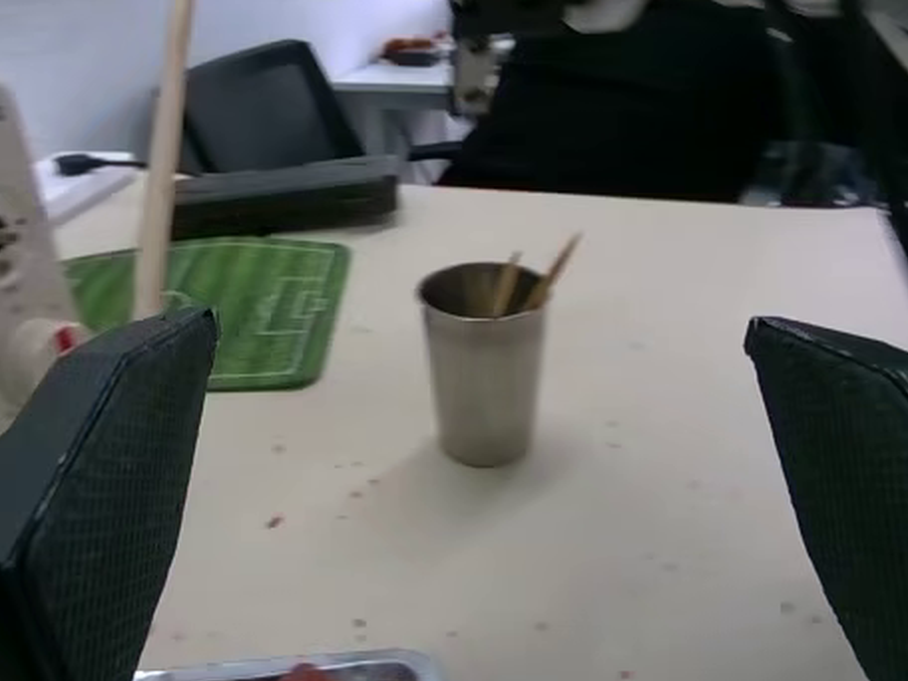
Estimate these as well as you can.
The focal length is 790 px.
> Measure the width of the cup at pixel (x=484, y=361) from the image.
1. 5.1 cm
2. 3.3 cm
1
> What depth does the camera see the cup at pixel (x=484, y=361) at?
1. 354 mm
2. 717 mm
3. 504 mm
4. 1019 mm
1
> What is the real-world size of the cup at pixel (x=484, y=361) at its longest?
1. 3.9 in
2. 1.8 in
1
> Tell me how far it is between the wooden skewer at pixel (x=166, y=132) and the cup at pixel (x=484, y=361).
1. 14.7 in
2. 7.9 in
2
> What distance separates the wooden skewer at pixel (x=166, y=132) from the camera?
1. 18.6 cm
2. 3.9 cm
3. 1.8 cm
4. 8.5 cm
1
